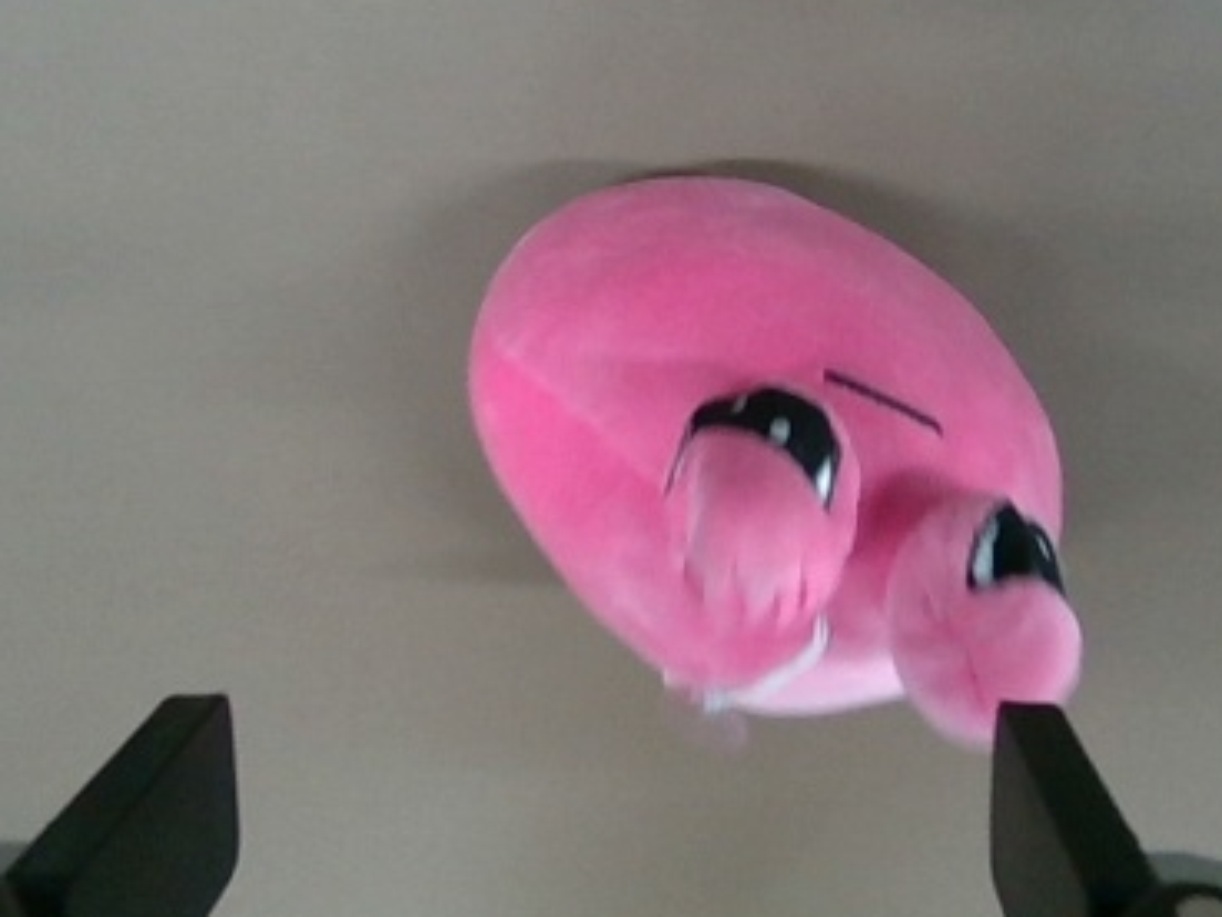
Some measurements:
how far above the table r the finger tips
293mm
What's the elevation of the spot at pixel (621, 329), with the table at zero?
119mm
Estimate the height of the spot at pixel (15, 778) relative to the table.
0mm
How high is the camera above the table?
430mm
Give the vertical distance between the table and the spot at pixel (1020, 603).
187mm
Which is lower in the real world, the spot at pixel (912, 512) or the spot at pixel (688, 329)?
The spot at pixel (688, 329)
